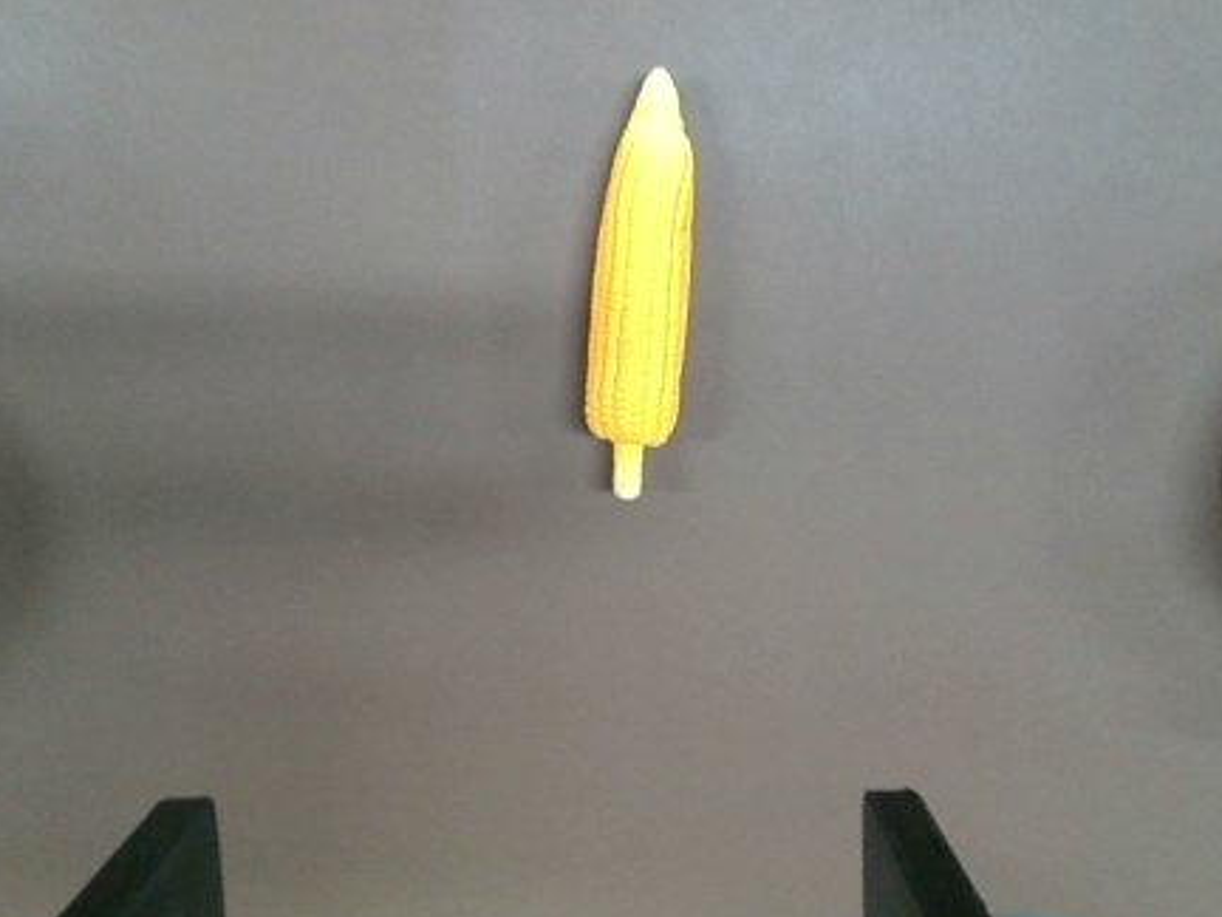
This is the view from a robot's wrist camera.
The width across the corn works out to four centimetres.
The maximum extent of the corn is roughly twenty-one centimetres.
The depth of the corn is fifty-one centimetres.
